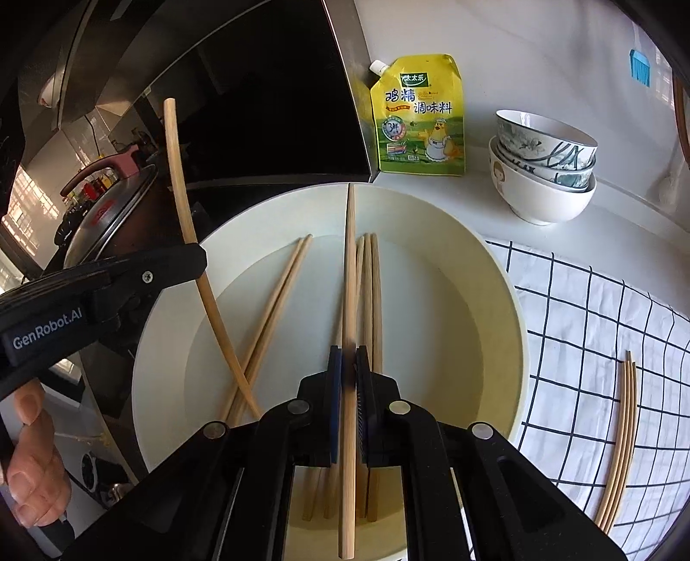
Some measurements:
Query: Tell me which of the surface at (137, 334) and the surface at (529, 117) sits nearer to the lens.
Result: The surface at (529, 117).
Query: what depth is the surface at (448, 97) at
(Unit: inches)
Result: 9.8 inches.
Query: Could you tell me how far apart the surface at (558, 413) and the surface at (529, 117) really are (inches)?
Result: 12.1 inches.
